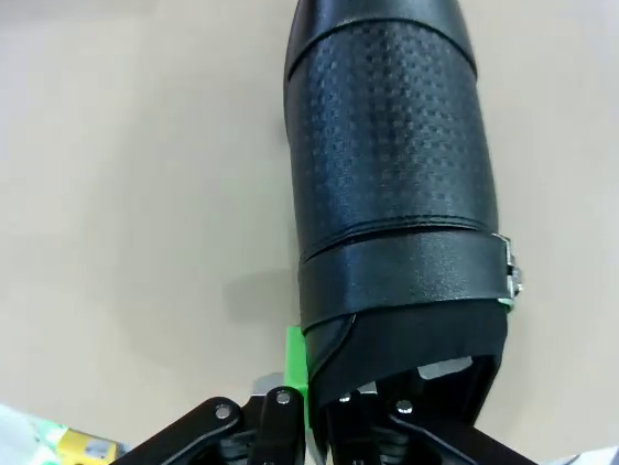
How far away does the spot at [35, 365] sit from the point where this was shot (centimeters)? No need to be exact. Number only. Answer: 26
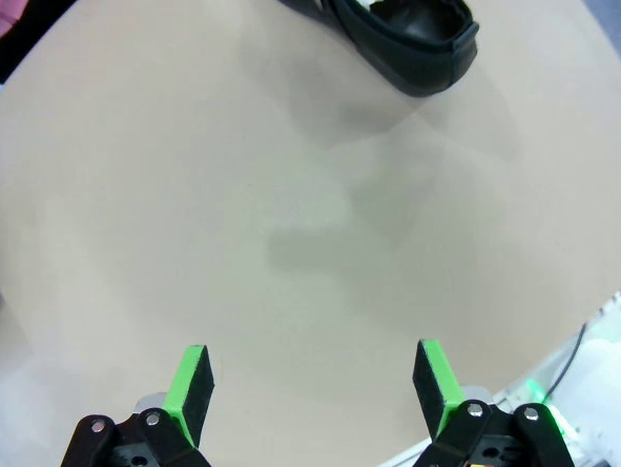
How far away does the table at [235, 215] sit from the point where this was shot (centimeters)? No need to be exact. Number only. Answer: 32
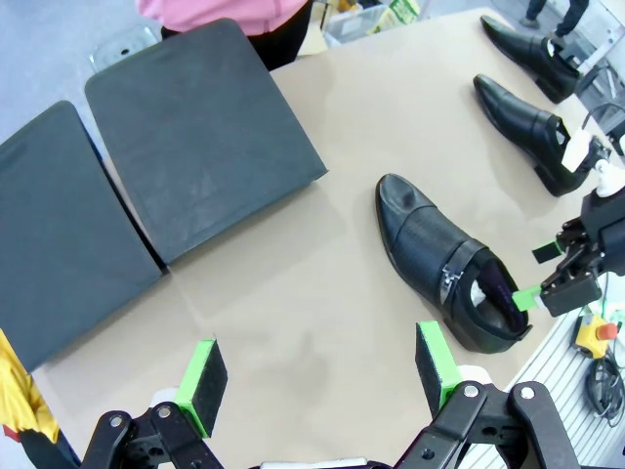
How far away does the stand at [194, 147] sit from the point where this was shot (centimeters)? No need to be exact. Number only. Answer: 37
